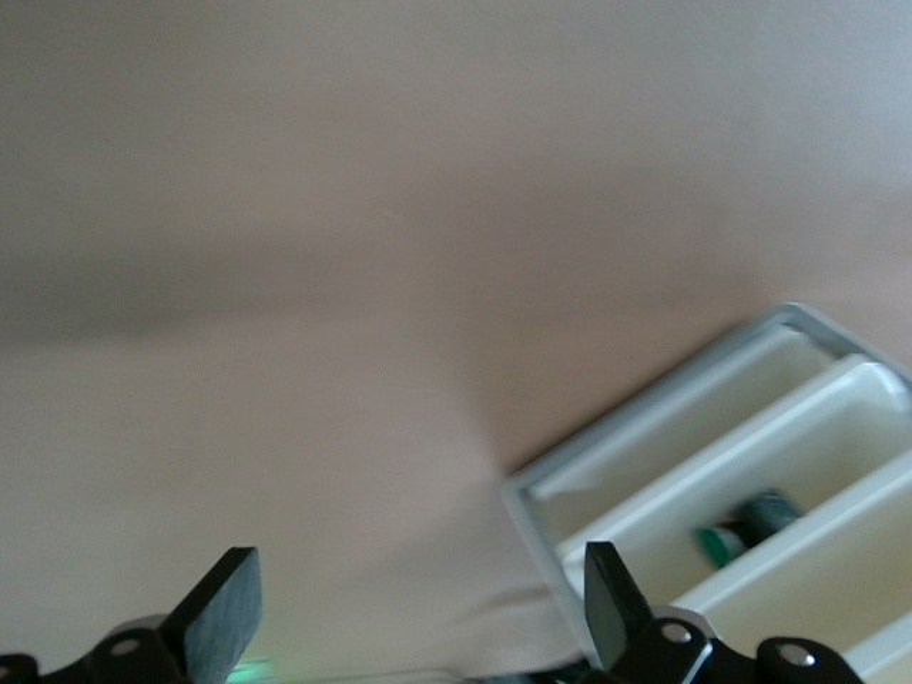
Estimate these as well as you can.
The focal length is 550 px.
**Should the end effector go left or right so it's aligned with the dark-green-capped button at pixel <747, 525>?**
right

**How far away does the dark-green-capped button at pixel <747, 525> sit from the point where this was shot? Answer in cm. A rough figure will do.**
44

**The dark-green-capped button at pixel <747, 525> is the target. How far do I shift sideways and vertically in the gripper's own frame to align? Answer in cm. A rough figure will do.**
24 to the right and 10 down

